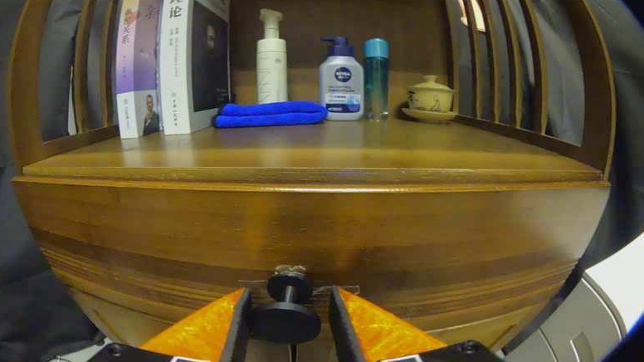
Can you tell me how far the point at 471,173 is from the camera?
135 millimetres

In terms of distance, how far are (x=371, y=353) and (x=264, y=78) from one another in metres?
0.37

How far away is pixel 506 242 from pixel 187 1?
391 millimetres

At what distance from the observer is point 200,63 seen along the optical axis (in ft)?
0.91

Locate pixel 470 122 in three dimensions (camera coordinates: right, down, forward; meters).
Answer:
(0.238, -0.105, 0.376)

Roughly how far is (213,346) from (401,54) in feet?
1.70

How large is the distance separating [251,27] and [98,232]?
17.52 inches

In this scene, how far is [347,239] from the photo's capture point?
0.14m

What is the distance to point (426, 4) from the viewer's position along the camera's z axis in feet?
1.27

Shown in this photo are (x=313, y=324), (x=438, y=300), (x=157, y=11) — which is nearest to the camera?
(x=313, y=324)

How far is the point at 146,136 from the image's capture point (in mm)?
261

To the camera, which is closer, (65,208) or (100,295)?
(65,208)

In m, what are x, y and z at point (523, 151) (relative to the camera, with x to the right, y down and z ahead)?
(0.189, -0.032, 0.201)

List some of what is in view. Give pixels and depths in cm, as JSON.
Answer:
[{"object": "drawer knob", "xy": [287, 310], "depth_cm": 10.8}]

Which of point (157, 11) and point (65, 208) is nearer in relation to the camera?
point (65, 208)

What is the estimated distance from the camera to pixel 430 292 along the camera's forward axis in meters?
0.15

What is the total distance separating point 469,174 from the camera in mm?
135

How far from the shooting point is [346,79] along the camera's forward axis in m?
0.34
